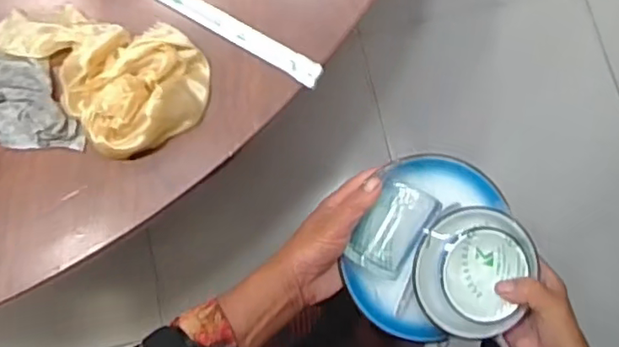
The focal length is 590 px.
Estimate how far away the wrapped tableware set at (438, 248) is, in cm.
51.0
